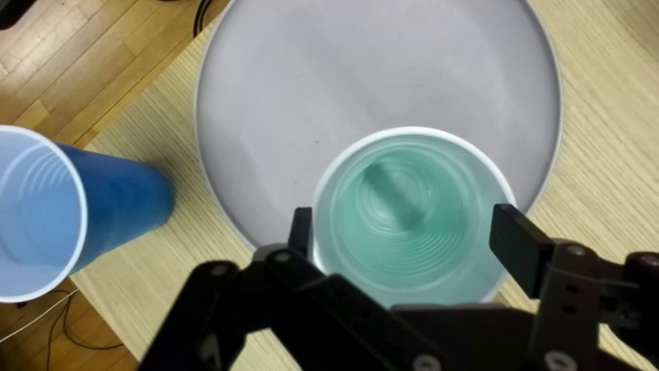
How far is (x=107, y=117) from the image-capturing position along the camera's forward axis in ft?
3.542

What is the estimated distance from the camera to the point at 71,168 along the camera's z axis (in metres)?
0.187

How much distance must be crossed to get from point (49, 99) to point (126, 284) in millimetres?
1075

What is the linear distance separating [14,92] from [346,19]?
1273 millimetres

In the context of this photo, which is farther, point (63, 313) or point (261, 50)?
point (63, 313)

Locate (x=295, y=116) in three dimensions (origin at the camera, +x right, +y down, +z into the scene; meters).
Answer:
(-0.028, -0.053, 0.292)

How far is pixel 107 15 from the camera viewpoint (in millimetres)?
1070

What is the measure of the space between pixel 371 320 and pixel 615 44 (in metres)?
0.292

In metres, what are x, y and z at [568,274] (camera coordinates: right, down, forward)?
(0.062, 0.023, 0.099)

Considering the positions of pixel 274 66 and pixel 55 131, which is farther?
pixel 55 131

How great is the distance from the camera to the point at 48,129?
3.632ft

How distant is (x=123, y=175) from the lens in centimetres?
23.3

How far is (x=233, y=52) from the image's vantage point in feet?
0.946

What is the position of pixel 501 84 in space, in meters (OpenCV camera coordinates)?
(0.122, -0.073, 0.272)

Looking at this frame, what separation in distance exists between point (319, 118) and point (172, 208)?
0.458 feet

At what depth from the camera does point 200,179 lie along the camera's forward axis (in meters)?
0.306

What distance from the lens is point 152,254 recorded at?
315 millimetres

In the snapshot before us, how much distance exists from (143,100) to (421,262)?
0.251 metres

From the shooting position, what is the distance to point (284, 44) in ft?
0.946

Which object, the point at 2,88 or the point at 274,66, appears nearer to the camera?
the point at 274,66

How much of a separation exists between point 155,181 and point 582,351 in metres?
0.273
